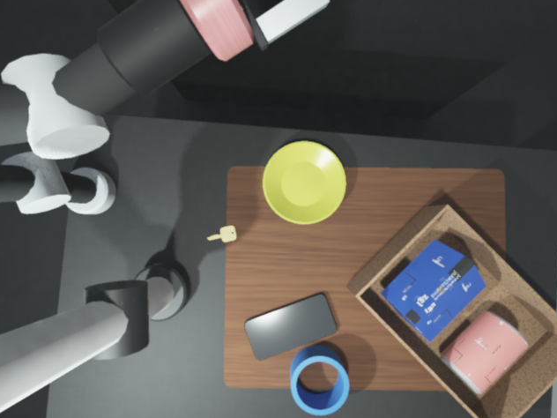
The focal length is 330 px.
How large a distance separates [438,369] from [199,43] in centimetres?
61.1

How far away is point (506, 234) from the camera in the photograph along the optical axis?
58.0 centimetres

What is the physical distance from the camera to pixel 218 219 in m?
0.585

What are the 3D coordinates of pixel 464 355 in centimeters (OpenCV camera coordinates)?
(28.8, 22.7, 51.0)

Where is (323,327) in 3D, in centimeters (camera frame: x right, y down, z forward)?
(7.8, 20.4, 56.7)

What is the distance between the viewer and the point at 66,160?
1.217m

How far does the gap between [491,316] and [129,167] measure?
2.151ft

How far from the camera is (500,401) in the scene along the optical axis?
0.533m

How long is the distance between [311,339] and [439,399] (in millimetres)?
245

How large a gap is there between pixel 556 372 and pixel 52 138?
0.715m

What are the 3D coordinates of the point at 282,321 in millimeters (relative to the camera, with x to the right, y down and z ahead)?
(7, 194, 568)

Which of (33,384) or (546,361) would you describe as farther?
(546,361)

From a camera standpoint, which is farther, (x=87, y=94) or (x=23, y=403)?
(x=23, y=403)

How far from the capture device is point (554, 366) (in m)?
0.510

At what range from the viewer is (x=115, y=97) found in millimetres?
273

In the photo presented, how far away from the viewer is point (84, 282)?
1.909ft

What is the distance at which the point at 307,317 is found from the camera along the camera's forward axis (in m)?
0.568

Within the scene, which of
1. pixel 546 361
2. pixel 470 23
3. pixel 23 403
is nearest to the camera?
pixel 546 361

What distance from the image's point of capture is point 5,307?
119.7cm

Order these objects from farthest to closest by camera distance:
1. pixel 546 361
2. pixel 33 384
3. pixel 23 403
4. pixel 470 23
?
pixel 23 403 > pixel 470 23 > pixel 546 361 > pixel 33 384

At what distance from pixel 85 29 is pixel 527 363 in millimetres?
1617

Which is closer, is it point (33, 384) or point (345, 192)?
point (33, 384)

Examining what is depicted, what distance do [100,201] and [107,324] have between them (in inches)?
10.56
